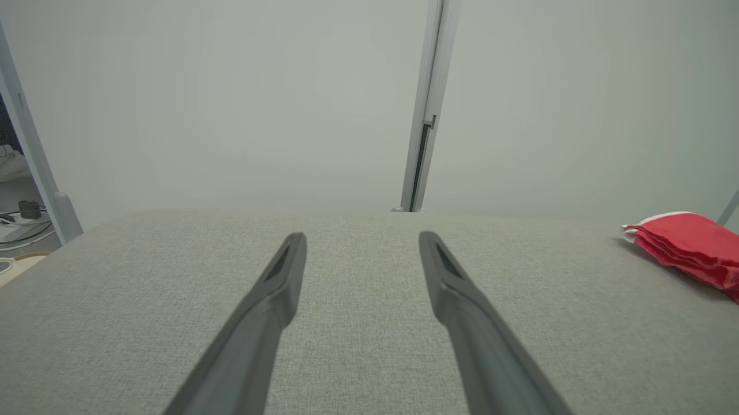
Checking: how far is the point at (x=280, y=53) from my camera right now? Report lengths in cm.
63.7
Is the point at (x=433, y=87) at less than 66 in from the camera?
Yes.
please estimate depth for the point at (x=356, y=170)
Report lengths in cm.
78.0
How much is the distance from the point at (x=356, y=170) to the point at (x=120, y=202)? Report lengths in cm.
65.8
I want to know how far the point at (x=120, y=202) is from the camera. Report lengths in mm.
767
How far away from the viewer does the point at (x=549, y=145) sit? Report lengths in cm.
75.4
